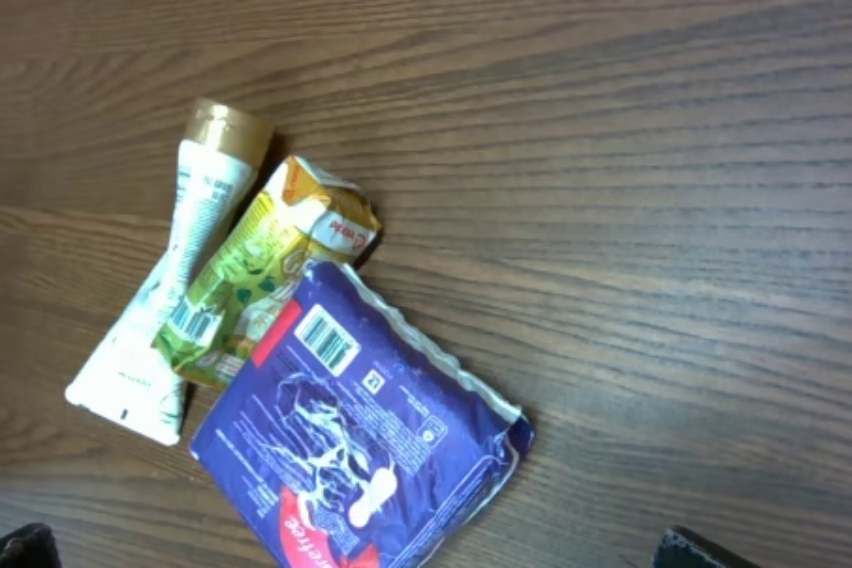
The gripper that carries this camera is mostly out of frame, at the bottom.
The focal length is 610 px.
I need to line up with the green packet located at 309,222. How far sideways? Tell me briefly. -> 2.2 cm left, more or less.
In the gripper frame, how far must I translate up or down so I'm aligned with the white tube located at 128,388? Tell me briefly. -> Shift 11.0 cm down.
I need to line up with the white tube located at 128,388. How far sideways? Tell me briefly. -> 13.6 cm left, more or less.
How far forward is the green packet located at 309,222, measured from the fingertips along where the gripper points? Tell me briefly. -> 22.3 cm.
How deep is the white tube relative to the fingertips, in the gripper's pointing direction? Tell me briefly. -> 24.7 cm along the approach axis.
